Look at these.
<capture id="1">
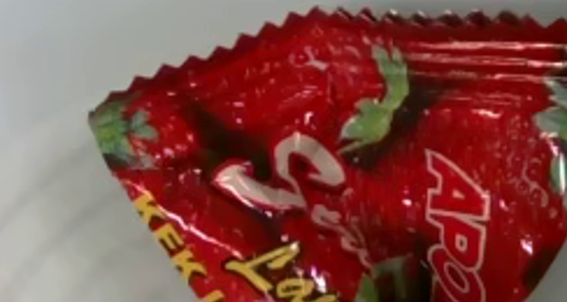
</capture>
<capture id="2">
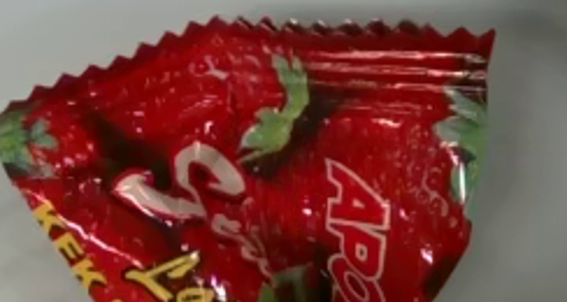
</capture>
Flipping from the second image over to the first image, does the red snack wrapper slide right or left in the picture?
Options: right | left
right
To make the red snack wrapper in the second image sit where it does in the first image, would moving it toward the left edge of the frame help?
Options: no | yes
no
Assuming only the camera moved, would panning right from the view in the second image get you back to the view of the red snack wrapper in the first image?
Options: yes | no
no
